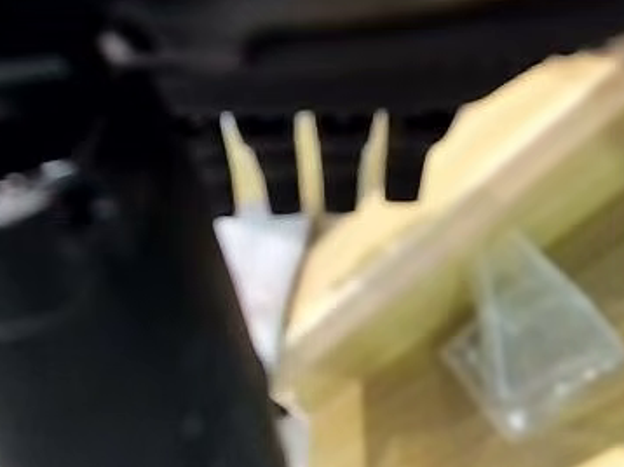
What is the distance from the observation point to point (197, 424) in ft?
0.202

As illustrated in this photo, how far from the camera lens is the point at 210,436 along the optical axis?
63 millimetres

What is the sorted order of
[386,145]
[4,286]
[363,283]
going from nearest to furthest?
[4,286]
[386,145]
[363,283]

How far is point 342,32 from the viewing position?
51 mm

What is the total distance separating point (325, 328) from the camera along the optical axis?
0.211 meters

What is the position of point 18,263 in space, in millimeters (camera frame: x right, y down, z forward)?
(-26, 3, 48)

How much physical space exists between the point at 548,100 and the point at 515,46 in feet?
0.415

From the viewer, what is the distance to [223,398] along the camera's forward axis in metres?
0.063

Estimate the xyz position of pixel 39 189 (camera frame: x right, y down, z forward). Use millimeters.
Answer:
(-25, -4, 48)

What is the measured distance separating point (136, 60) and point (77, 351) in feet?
0.099

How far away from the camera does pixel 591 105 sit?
16.1cm

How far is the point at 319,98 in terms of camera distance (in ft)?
0.204

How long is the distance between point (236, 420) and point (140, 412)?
0.012 meters

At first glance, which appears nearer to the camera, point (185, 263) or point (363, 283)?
point (185, 263)

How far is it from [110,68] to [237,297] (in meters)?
0.031

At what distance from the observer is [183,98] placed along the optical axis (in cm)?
6.0

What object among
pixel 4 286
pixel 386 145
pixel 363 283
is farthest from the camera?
pixel 363 283

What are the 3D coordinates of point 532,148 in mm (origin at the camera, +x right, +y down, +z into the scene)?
(73, -28, 169)

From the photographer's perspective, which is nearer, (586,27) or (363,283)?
(586,27)

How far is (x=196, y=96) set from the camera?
0.198ft

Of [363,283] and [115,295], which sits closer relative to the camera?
[115,295]

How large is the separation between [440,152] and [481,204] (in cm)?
2.4
